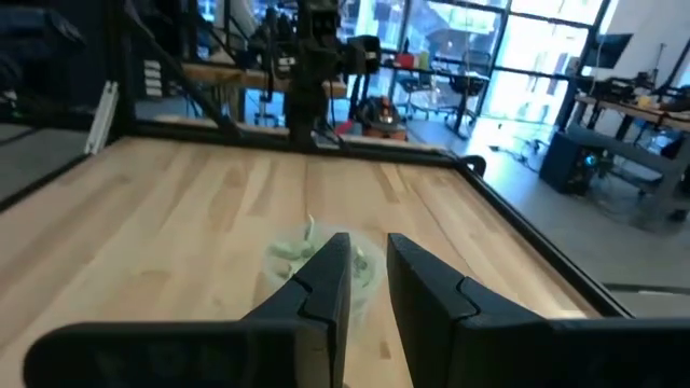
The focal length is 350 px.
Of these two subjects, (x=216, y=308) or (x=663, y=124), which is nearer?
(x=216, y=308)

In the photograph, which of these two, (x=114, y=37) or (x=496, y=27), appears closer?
(x=114, y=37)

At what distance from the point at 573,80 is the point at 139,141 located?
4.293 metres

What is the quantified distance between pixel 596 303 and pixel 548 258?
0.307 feet

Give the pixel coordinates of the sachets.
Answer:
(293,250)

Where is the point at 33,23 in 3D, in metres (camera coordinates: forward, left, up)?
(0.675, 0.599, 0.325)

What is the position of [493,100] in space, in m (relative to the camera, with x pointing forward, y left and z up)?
(4.498, -1.915, 1.167)

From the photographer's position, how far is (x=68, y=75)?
30.80 inches

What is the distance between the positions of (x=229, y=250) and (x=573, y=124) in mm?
3859

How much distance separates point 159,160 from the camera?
24.83 inches

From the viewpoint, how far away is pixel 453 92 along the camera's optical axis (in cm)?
444.9

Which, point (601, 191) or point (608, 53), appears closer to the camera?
point (601, 191)

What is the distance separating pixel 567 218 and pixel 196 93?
294.6 cm

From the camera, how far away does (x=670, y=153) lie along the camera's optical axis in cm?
283.1

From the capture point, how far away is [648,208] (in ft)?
9.395

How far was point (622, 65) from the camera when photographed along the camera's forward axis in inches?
138.14

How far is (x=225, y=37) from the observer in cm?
227.2

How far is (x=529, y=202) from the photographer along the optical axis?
2.949m
